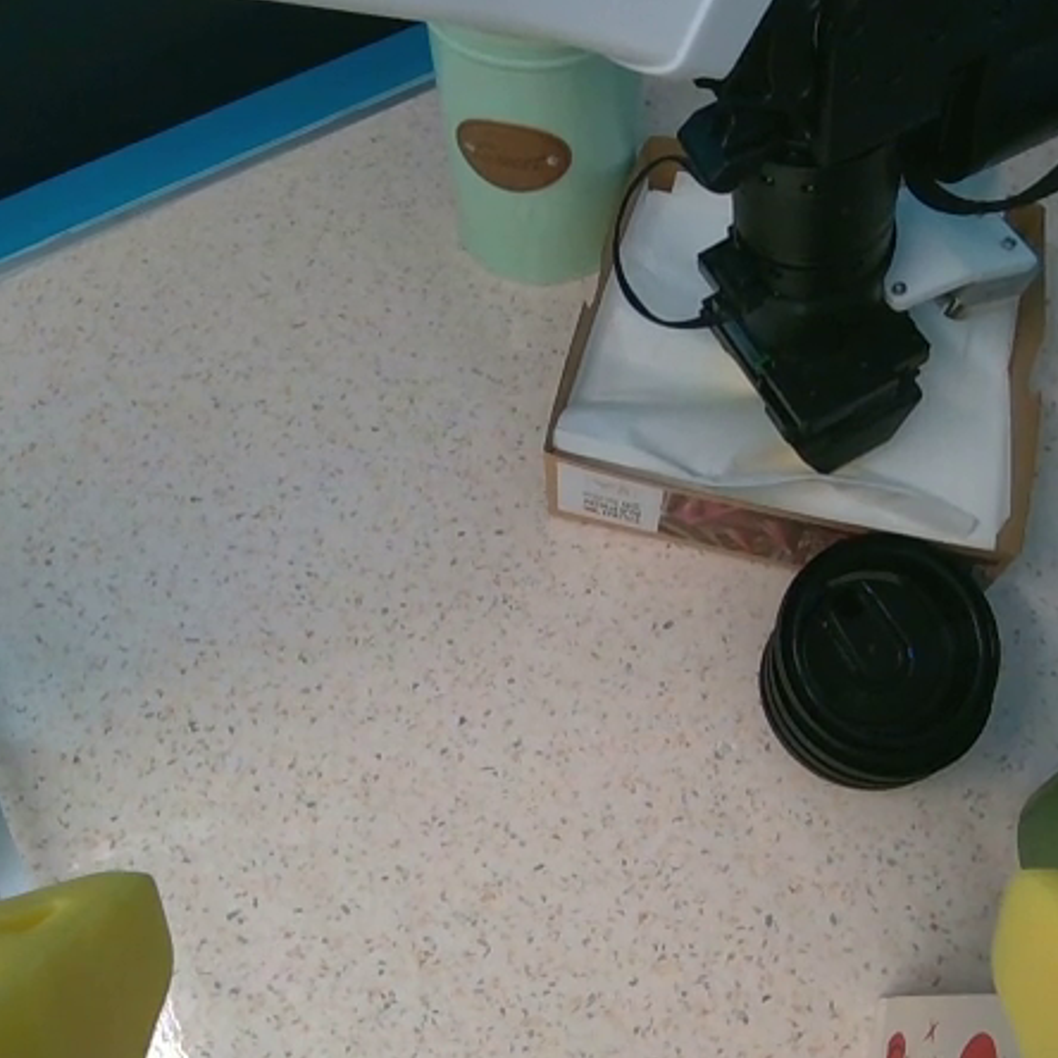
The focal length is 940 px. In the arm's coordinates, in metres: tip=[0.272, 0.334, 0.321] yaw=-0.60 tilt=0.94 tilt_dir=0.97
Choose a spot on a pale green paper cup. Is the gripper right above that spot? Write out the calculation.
Pale green paper cup: pixel (523, 139)
Going straight down, the gripper lands at: (578, 1021)
Gap right in the picture ≈ -0.021 m
Gap up in the picture ≈ 0.379 m
Picture right, in the arm's axes = (cos(yaw), sin(yaw)) = (cos(-0.60), sin(-0.60)) = (0.825, -0.565)
Picture up, in the arm's axes = (-sin(yaw), cos(yaw)) = (0.565, 0.825)
Move = gap right × picture right + gap up × picture up = -0.021 × (0.825, -0.565) + 0.379 × (0.565, 0.825) = (0.197, 0.325) m
New position = tip + move = (0.272, 0.334) + (0.197, 0.325) = (0.469, 0.659) m
Length of the move = √(0.197² + 0.325²) = 0.380 m
Lined up (within 0.02 m)? 0.380 ≥ 0.02, so no
